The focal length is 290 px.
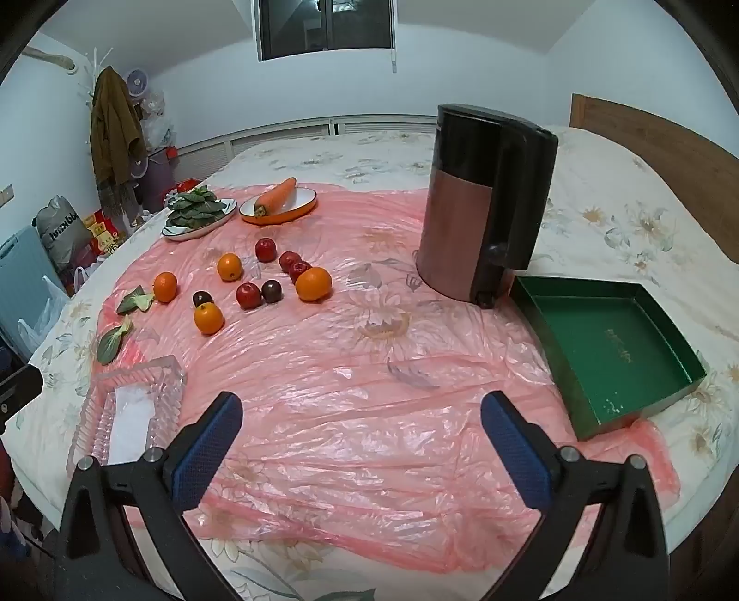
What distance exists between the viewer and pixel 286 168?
2.752ft

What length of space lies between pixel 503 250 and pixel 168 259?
540 millimetres

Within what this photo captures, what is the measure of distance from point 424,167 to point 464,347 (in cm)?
70.1

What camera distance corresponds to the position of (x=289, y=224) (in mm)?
509

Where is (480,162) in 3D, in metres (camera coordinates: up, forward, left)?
(0.153, 0.246, -0.122)

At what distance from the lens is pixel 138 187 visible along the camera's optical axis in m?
1.47

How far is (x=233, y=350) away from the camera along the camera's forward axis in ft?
0.92

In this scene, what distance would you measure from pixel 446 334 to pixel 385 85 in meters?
1.94

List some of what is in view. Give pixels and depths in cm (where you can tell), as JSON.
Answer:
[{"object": "green box", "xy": [605, 352]}, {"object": "carrot", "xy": [277, 199], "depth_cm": 53.6}, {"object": "pink plastic sheet", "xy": [347, 393], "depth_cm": 23.5}, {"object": "copper-and-black kettle", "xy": [485, 204], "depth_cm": 27.3}, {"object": "clear glass tray", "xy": [134, 407]}]

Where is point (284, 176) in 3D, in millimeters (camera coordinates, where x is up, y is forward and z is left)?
(400, 762, 232)

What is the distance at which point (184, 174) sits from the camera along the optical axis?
1.81 metres

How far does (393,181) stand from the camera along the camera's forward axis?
26.21 inches

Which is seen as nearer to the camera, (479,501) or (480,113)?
(479,501)

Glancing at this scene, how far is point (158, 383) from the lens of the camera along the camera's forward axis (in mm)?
246

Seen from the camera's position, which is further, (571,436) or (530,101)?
(530,101)

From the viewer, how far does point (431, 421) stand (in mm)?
209

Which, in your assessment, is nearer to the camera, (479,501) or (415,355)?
(479,501)

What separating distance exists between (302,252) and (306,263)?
58 mm
